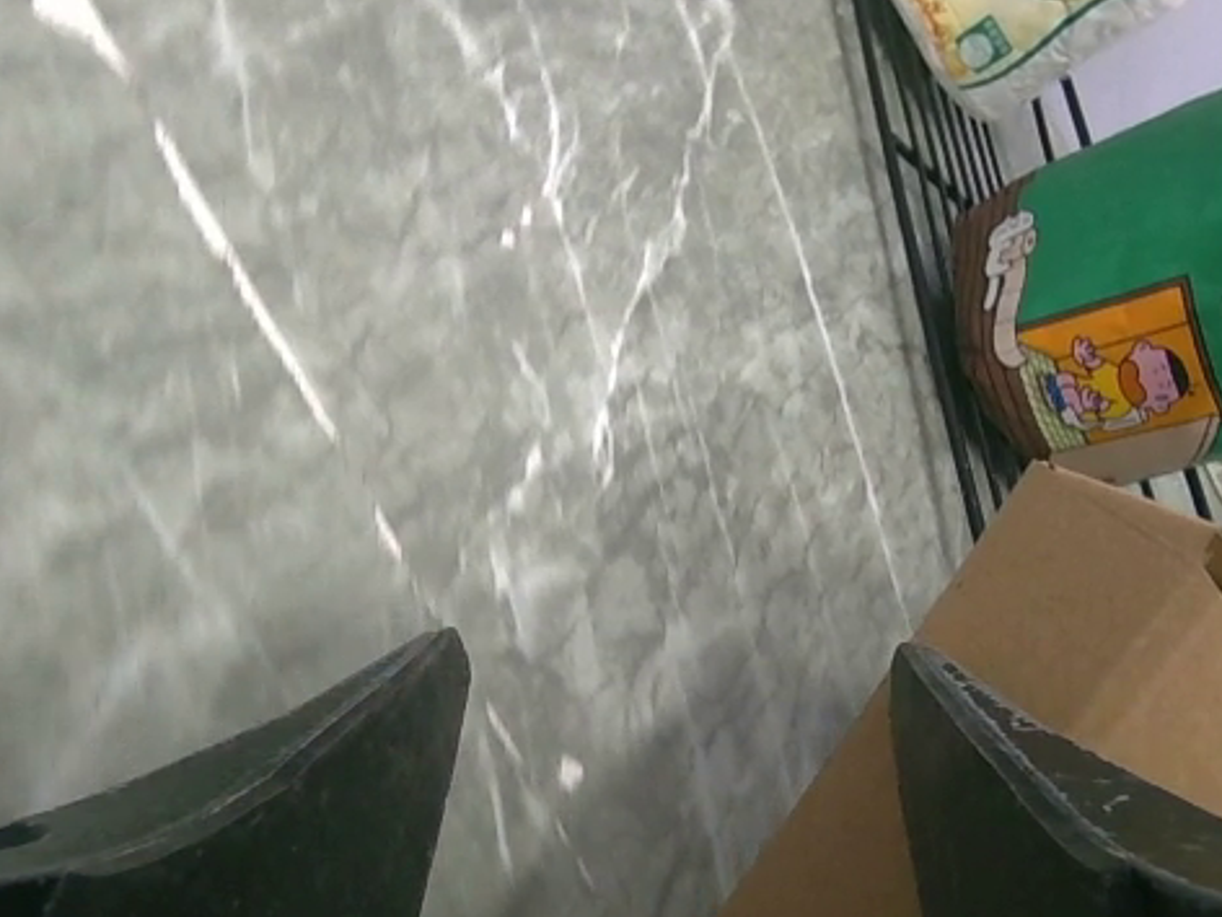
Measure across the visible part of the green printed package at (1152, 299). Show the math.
True size: about 11.3 cm
Edge pixels: (1094, 149), (1213, 455)
Apparent size = sqrt((1213 - 1094)^2 + (455 - 149)^2) = 328 px
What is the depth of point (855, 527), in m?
0.301
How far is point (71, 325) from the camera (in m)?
0.154
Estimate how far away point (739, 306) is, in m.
0.294
